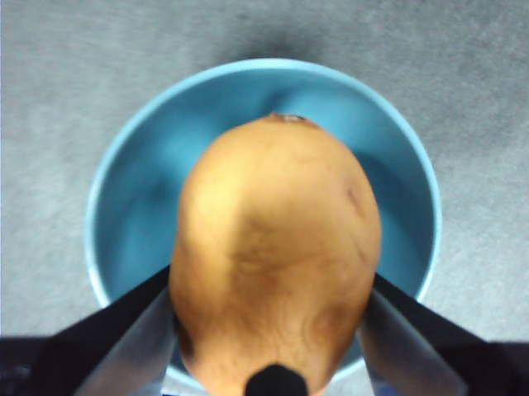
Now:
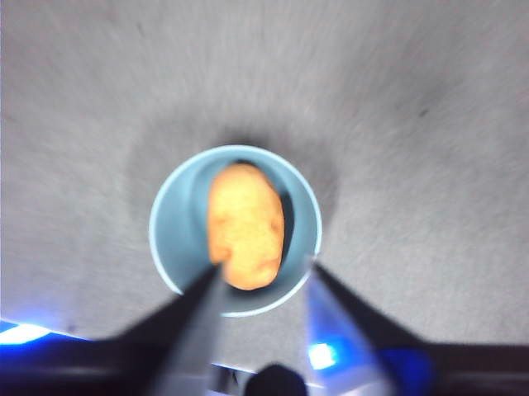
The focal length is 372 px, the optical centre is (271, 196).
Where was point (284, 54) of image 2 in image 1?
out of view
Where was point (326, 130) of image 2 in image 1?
[432, 29]
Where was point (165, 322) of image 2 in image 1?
on the gripper
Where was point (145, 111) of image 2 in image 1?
out of view
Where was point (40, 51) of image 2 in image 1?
out of view
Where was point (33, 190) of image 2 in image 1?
out of view
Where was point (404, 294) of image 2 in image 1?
[511, 308]
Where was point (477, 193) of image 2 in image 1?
out of view
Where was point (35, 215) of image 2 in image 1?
out of view
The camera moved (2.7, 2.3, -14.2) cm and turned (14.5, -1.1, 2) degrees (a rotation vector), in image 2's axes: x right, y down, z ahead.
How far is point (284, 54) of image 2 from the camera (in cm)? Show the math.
Same point in image 1: out of view, so can't triangulate
Depth ≈ 32.1 cm
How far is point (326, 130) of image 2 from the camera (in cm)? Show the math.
Same point in image 1: (432, 29)
Lens distortion: small
Corrected for the turn = (432, 29) rotated by (-14.5, 1.1, -2) degrees = (424, 127)
Disparity in x = 424 − 326 = 98 px
Pixels from centre = 424 − 271 = 153 px
Depth = (focal length × move right − pixels from centre × move ahead) ÷ disparity = (372 × 2.7 − 153 × (-14.2)) ÷ 98 = (1004.4 − (-2172.6)) ÷ 98 = 3177 ÷ 98 = 32.4 cm
